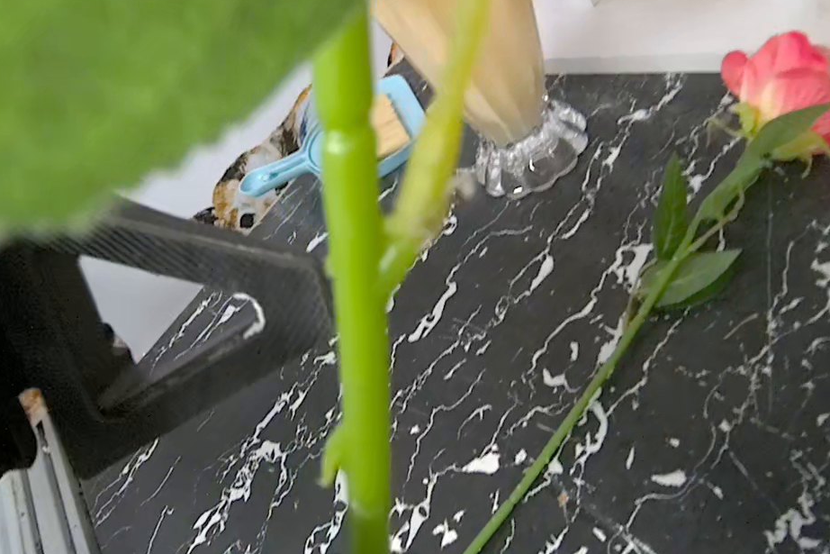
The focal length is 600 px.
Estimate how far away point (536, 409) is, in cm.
36.0
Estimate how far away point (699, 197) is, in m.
0.385
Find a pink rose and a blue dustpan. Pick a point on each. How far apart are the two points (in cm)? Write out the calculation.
Pink rose: pixel (791, 76), depth: about 33.4 cm
Blue dustpan: pixel (264, 177), depth: about 64.1 cm
Difference in the image plane: about 34.9 cm
Depth difference = 64.1 - 33.4 = 30.7 cm
Total distance = sqrt(difference in the image plane^2 + depth difference^2) = sqrt(34.9^2 + 30.7^2) = 46.5 cm
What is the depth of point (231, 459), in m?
0.471
